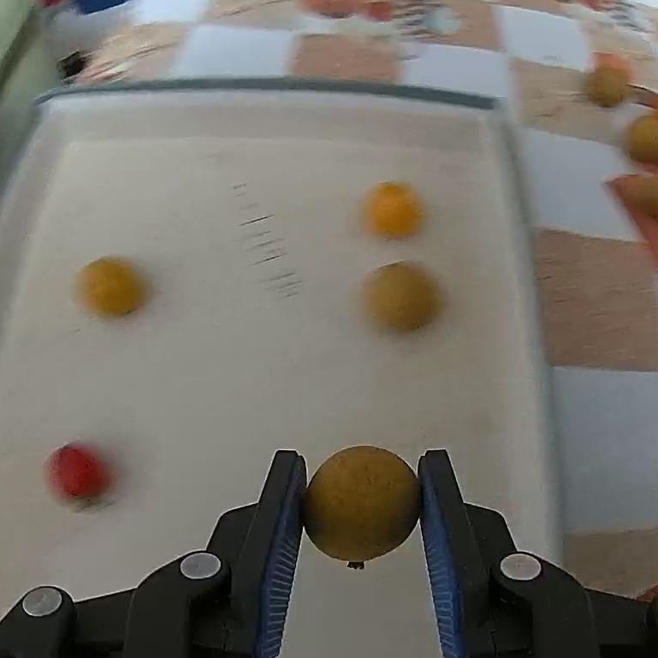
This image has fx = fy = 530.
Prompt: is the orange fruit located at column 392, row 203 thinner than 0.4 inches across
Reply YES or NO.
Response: NO

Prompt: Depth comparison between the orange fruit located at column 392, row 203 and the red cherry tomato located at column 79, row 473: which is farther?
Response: the orange fruit

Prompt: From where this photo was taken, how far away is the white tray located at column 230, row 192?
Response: 8.5 inches

